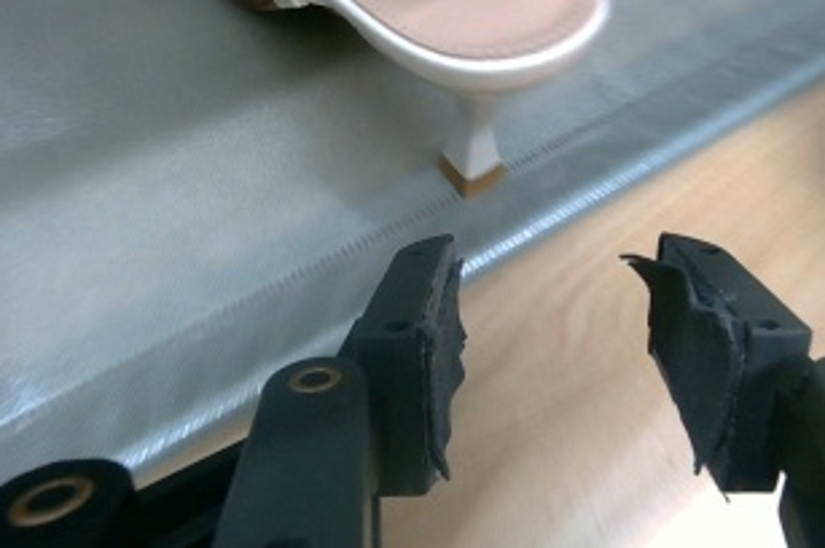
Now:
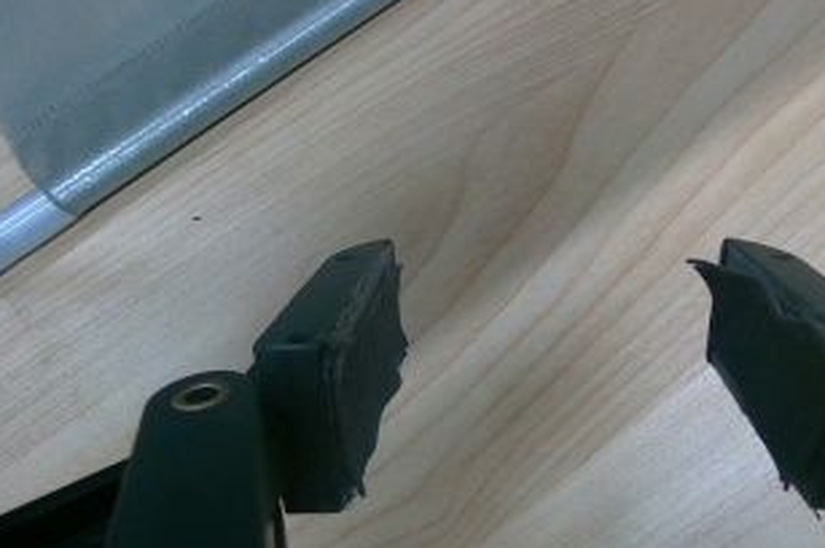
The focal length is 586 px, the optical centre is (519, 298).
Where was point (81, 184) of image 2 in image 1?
out of view
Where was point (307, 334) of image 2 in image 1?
on the gripper
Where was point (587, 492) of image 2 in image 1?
out of view
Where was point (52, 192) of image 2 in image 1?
out of view
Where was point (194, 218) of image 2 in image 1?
out of view
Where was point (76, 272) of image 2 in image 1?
out of view
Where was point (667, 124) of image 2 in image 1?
out of view
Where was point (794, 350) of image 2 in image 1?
on the gripper
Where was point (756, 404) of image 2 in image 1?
on the gripper
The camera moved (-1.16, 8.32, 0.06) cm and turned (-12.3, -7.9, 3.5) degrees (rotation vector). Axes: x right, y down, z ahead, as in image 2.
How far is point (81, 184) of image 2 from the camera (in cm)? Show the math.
Match in image 1: out of view, so can't triangulate
Depth ≈ 14.9 cm
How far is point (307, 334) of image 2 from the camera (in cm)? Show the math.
Match in image 1: it moves with the camera, so can't triangulate
Depth ≈ 7.8 cm
